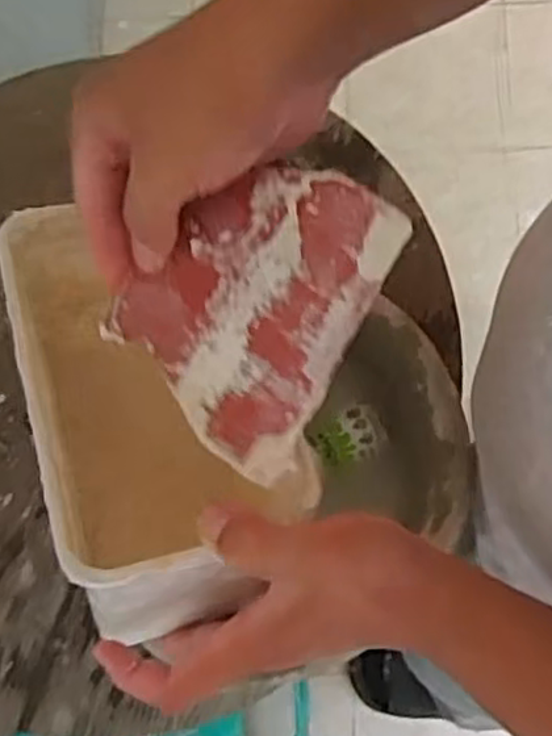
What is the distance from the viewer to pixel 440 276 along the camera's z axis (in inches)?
28.08

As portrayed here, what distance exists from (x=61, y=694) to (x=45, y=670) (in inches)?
0.89

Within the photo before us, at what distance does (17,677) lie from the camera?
0.710m

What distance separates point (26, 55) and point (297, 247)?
156.5cm

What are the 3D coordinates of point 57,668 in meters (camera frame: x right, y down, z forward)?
(-0.173, 0.241, 0.717)

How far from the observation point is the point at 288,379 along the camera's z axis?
0.345 metres

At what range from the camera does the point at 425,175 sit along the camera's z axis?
1.563 meters

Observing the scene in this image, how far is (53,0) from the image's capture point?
1.738 meters

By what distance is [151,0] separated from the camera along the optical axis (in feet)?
5.657

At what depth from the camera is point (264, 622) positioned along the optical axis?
0.374 metres

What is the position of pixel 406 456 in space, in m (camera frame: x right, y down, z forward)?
(0.097, 0.065, 0.624)

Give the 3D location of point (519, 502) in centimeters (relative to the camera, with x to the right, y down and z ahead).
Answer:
(11.6, 6.4, 39.5)

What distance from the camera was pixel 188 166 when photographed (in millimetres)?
319

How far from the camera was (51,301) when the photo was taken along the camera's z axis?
481 mm
